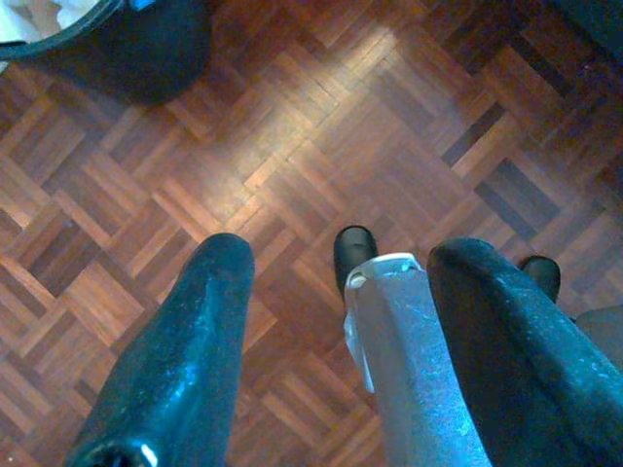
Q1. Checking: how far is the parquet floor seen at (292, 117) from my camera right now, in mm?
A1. 628

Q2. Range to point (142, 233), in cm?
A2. 65.0

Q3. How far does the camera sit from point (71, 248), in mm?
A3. 655

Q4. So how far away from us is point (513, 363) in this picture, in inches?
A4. 2.5

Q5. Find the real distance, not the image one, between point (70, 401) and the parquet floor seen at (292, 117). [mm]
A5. 610

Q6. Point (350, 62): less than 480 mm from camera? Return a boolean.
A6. False

